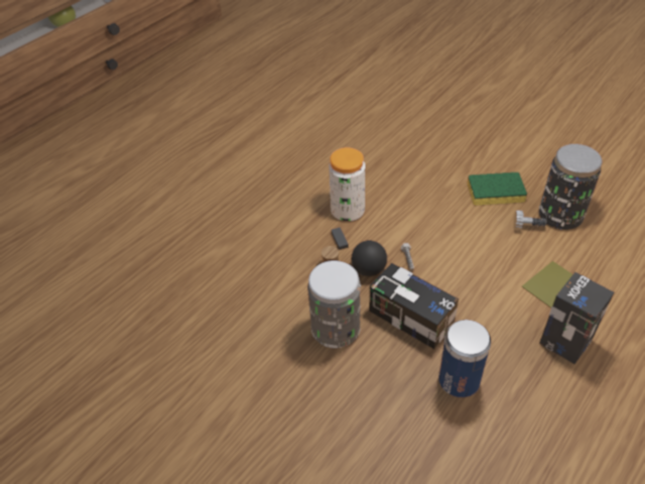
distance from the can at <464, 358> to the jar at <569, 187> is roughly four hundred thirty millimetres
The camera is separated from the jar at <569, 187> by one thousand one hundred fifty-five millimetres.
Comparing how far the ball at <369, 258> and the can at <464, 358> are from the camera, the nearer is the can.
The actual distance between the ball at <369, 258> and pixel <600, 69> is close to nine hundred four millimetres.
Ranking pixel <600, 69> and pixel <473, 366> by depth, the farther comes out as pixel <600, 69>.
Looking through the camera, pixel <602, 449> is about nine hundred thirty-six millimetres away.
